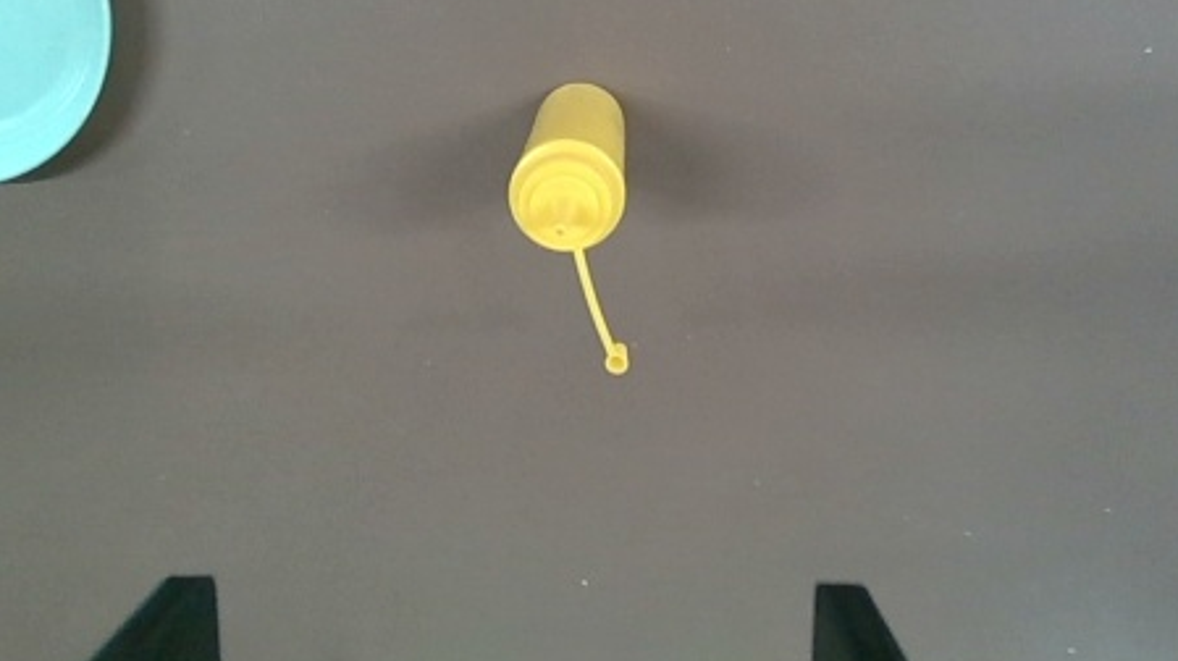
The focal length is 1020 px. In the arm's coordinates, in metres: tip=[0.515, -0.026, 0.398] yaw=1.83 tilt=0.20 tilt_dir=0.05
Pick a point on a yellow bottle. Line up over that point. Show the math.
Yellow bottle: at (570, 171)
Where the gripper would land: (583, 188)
Gap right in the image ≈ -0.005 m
Gap up in the image ≈ 0.007 m
Image right, in the arm's axes = (cos(yaw), sin(yaw)) = (cos(1.83), sin(1.83)) = (-0.256, 0.967)
Image up, in the arm's axes = (-sin(yaw), cos(yaw)) = (-0.967, -0.256)
Move = gap right · image right + gap up · image up = -0.005 · (-0.256, 0.967) + 0.007 · (-0.967, -0.256) = (-0.005, -0.007) m
Target = tip + move = (0.515, -0.026) + (-0.005, -0.007) = (0.510, -0.033) m
Length of the move = √((-0.005)² + (-0.007)²) = 0.009 m
Lined up before the move (within 0.02 m)? 0.009 < 0.02, so yes
